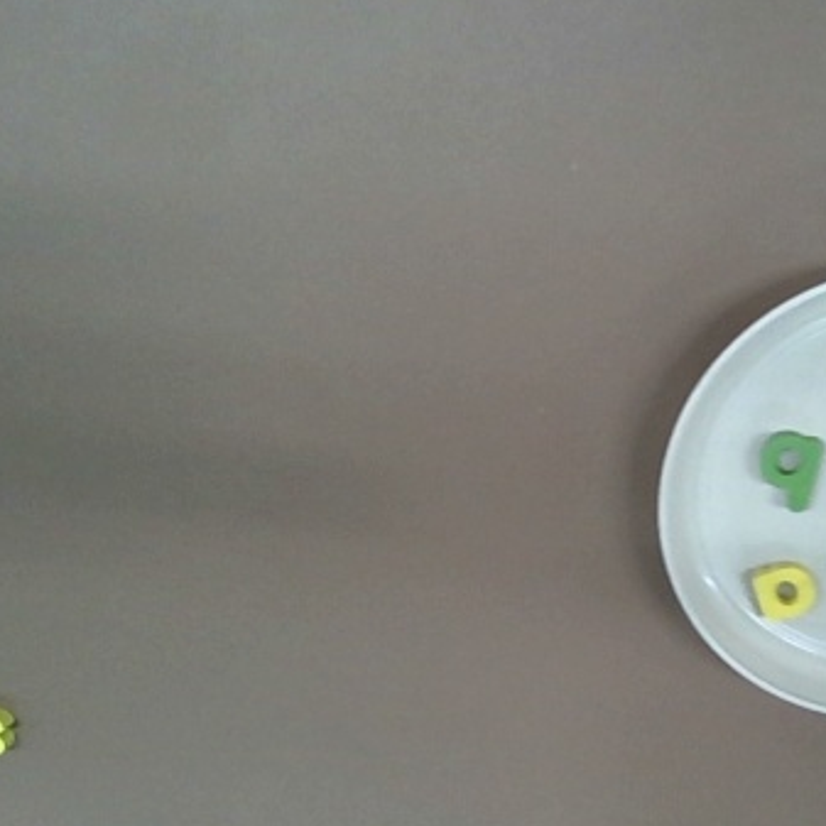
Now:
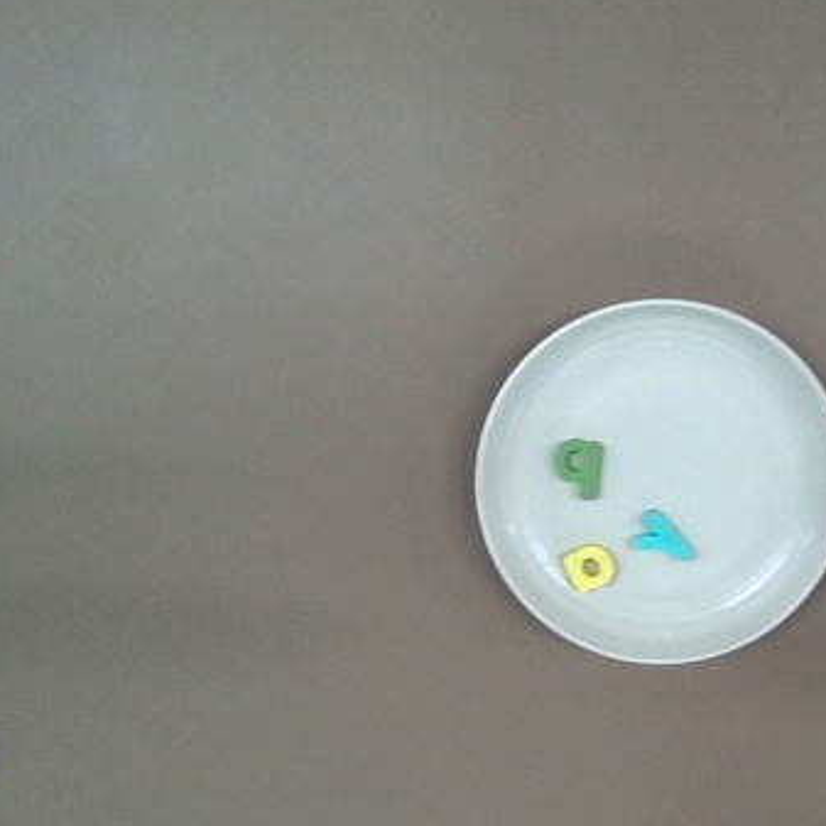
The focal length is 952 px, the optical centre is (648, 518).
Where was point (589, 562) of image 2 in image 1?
[785, 586]
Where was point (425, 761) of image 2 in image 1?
[546, 789]
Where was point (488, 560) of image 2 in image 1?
[663, 573]
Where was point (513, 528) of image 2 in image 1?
[696, 537]
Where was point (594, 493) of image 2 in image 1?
[804, 502]
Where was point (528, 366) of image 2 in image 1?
[750, 338]
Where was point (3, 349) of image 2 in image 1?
[40, 246]
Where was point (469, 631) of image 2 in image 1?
[618, 649]
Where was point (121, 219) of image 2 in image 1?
[203, 80]
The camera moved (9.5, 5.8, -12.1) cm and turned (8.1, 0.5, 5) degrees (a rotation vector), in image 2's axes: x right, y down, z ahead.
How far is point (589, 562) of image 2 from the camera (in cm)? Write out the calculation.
Match in image 1: (785, 586)
Lens distortion: small
Without the rotation = (785, 586) rotated by (-8.1, -0.5, -5) degrees = (791, 711)
Parallax in x = 791 - 589 = 202 px
Pixels from centre = 791 - 648 = 143 px
Depth = (focal length * move right - pixels from centre * move ahead) / parallax = (952 * 9.5 - 143 * (-12.1)) / 202 = (9044 - (-1730.3)) / 202 = 10774.3 / 202 = 53.3 cm
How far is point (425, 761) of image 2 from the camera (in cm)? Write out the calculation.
Match in image 1: (546, 789)
Lens distortion: small
Without the rotation = (546, 789) rotated by (-8.1, -0.5, -5) degrees = (563, 951)
Parallax in y = 951 - 761 = 190 px
Pixels from centre = 951 - 518 = 433 px
Depth = (focal length * move down - pixels from centre * move ahead) / parallax = (952 * 5.8 - 433 * (-12.1)) / 190 = (5521.6 - (-5239.3)) / 190 = 10760.9 / 190 = 56.6 cm
